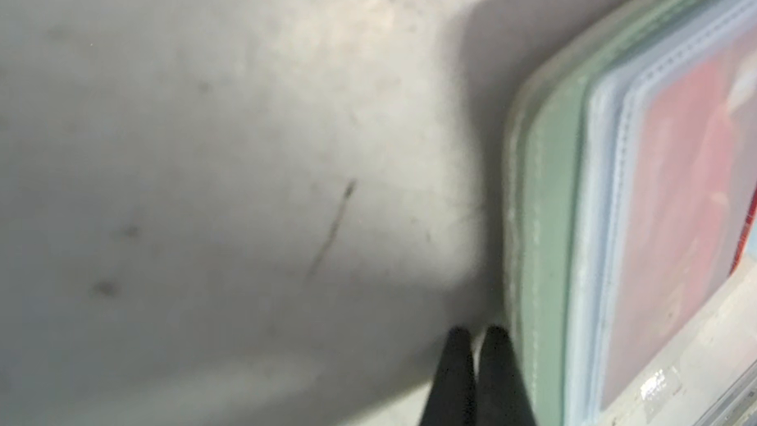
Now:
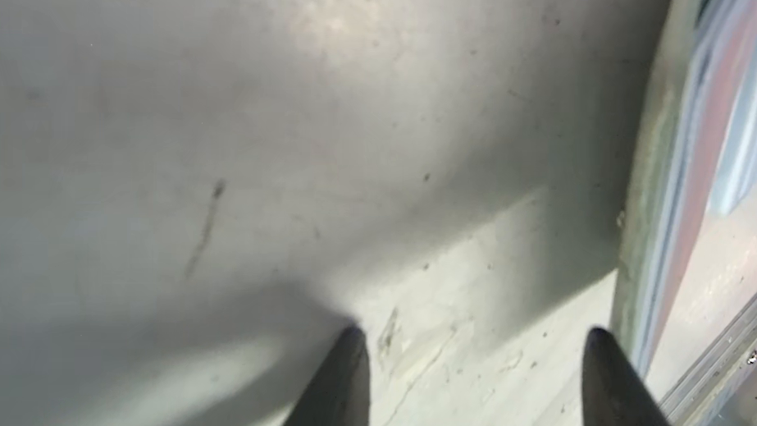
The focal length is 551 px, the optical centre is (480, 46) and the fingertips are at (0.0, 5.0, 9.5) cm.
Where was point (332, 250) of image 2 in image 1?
[439, 254]
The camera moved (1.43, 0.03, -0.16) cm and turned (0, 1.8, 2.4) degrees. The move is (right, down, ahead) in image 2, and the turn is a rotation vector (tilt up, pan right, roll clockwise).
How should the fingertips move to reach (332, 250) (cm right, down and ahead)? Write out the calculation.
In image 1: (439, 254)
Lens distortion: small
With the camera's turn undone = (439, 254) rotated by (0, -1.8, -2.4) degrees = (430, 256)
Parallax in x = 430 - 332 = 98 px
Pixels from centre = 430 - 480 = -50 px
Depth = (focal length * move right - pixels from centre * move ahead) / parallax = (551 * 1.43 - (-50) * (-0.16)) / 98 = (787.93 - 8) / 98 = 779.93 / 98 = 8.0 cm
Right of the camera: about -2.1 cm
Down from the camera: about 2.8 cm
Offset = (right, down, depth) - fingertips = (-2.1, 2.8, 8.0) - (0.0, 5.0, 9.5) = (-2.1, -2.2, -1.5) cm
Would the fingertips close on that exact spot? no
